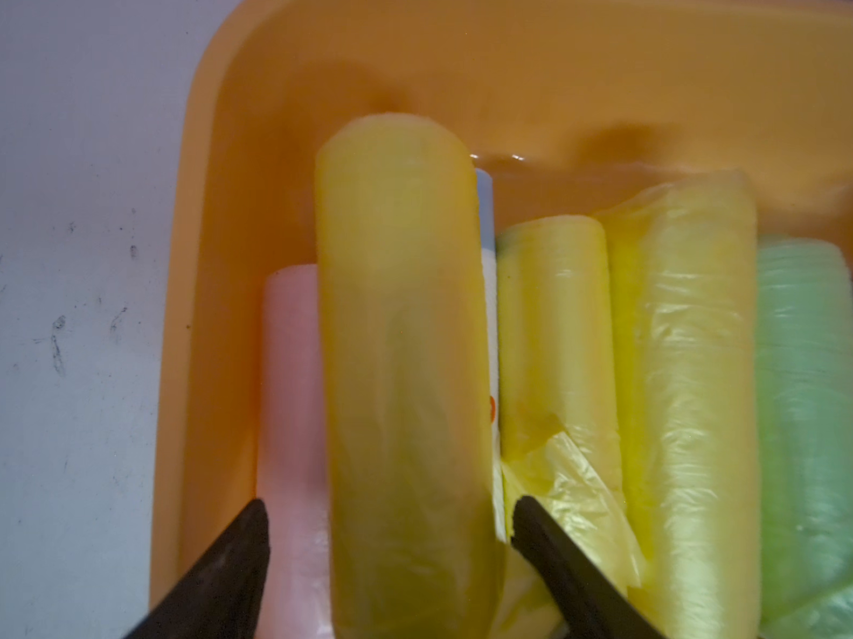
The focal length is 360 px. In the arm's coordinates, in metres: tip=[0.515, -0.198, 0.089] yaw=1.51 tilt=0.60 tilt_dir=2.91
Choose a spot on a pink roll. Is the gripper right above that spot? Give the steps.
Pink roll: at (290, 467)
Where the gripper would land: (387, 521)
Error right in the image: about -0.029 m
Error up in the image: about 0.006 m
Image right, in the arm's axes = (cos(yaw), sin(yaw)) = (cos(1.51), sin(1.51)) = (0.061, 0.998)
Image up, in the arm's axes = (-sin(yaw), cos(yaw)) = (-0.998, 0.061)
Move = error right * image right + error up * image up = -0.029 * (0.061, 0.998) + 0.006 * (-0.998, 0.061) = (-0.008, -0.029) m
Target = tip + move = (0.515, -0.198) + (-0.008, -0.029) = (0.507, -0.227) m
Length of the move = sqrt((-0.008)^2 + (-0.029)^2) = 0.030 m
Lined up (within 0.02 m)? 0.030 >= 0.02, so no
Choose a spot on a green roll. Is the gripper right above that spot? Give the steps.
Green roll: at (800, 382)
Where the gripper would land: (387, 521)
Error right in the image: about 0.156 m
Error up in the image: about 0.031 m
Image right, in the arm's axes = (cos(yaw), sin(yaw)) = (cos(1.51), sin(1.51)) = (0.061, 0.998)
Image up, in the arm's axes = (-sin(yaw), cos(yaw)) = (-0.998, 0.061)
Move = error right * image right + error up * image up = 0.156 * (0.061, 0.998) + 0.031 * (-0.998, 0.061) = (-0.021, 0.158) m
Target = tip + move = (0.515, -0.198) + (-0.021, 0.158) = (0.494, -0.040) m
Length of the move = sqrt((-0.021)^2 + 0.158^2) = 0.159 m
Lined up (within 0.02 m)? 0.159 >= 0.02, so no
